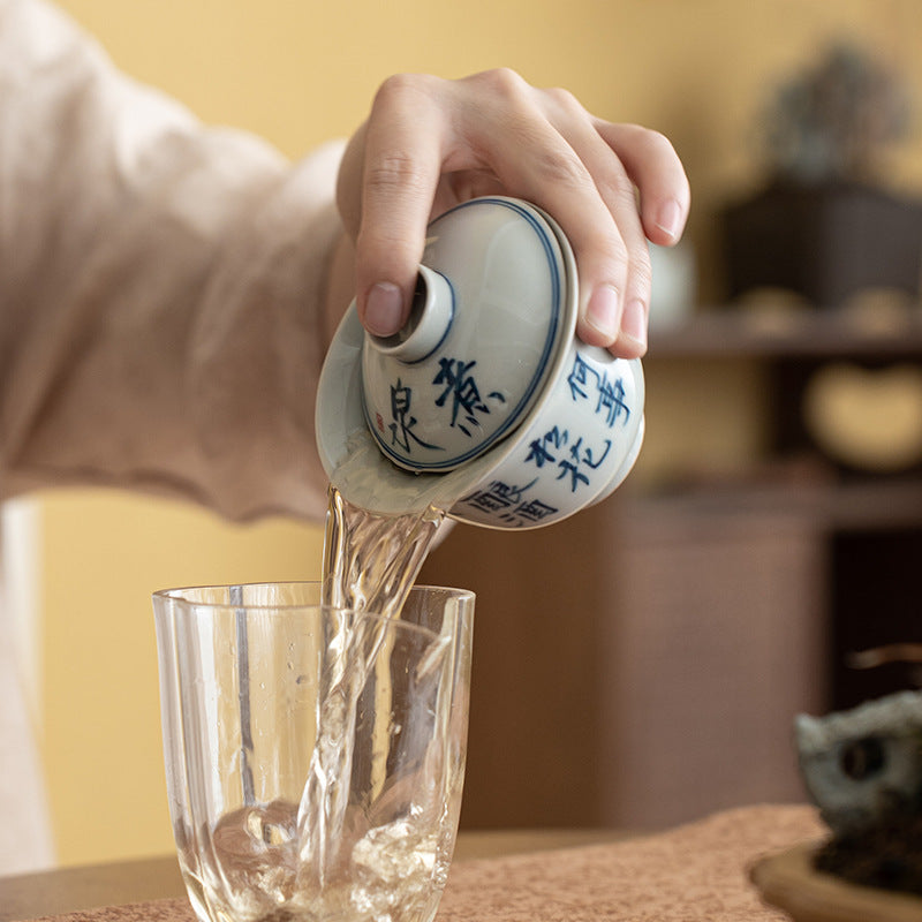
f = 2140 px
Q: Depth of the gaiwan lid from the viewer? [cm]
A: 60.2
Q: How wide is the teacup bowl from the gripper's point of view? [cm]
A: 9.1
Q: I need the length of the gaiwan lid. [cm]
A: 8.1
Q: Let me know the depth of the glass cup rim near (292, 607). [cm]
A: 56.5
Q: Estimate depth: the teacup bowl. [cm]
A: 60.1
